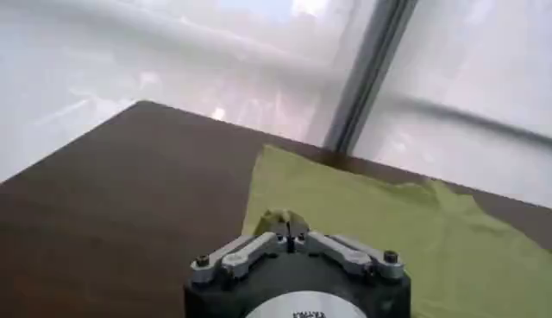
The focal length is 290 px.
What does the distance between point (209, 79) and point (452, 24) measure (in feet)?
2.18

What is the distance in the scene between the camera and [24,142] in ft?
2.96

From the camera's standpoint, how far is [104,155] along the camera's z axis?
1.491 feet

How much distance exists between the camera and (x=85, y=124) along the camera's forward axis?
34.19 inches

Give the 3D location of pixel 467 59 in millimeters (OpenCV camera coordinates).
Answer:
(526, -273, 770)

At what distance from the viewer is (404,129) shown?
0.87m

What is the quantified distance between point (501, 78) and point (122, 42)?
41.29 inches

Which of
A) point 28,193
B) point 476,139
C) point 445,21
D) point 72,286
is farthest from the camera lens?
point 476,139

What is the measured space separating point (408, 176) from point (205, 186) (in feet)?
1.58

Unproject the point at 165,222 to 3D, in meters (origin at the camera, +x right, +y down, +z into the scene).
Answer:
(-0.139, 0.081, 0.363)

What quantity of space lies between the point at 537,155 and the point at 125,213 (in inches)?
44.97

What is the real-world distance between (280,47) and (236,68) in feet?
0.44

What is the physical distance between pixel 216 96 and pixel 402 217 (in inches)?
23.07

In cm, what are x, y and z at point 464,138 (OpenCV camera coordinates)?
(58.9, -6.4, 87.4)

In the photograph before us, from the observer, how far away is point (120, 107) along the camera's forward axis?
2.774ft

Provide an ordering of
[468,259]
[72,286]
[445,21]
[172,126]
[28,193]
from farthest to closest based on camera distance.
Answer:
[445,21], [172,126], [468,259], [28,193], [72,286]

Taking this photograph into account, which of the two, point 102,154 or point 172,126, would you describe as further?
point 172,126

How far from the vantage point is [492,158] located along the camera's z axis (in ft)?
2.95

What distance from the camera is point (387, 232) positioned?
0.46 meters

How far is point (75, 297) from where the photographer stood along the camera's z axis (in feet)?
0.84

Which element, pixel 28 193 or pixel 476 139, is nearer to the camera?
pixel 28 193

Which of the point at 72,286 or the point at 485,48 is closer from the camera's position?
the point at 72,286

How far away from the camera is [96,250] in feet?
0.99
